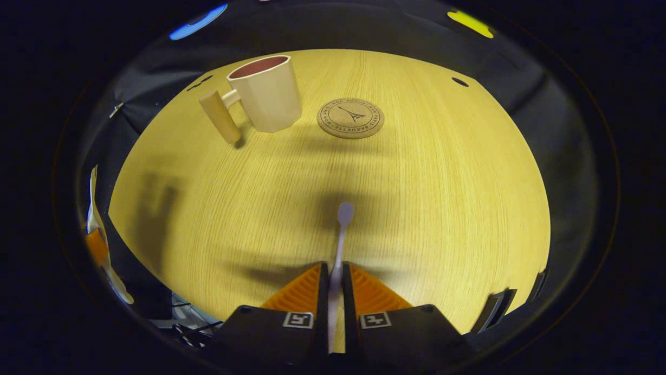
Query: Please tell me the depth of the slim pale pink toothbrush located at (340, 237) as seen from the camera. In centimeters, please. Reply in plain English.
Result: Its depth is about 14.8 cm.
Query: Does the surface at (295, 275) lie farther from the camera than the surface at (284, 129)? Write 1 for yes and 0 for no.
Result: 0
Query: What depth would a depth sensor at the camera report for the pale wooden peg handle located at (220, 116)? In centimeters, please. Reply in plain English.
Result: Roughly 14.1 cm.
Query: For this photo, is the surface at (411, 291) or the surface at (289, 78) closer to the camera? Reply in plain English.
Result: Pretty sure it's the surface at (411, 291).
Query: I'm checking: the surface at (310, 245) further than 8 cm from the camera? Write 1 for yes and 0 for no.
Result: 1
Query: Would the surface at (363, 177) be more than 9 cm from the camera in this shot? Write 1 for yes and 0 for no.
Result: 1
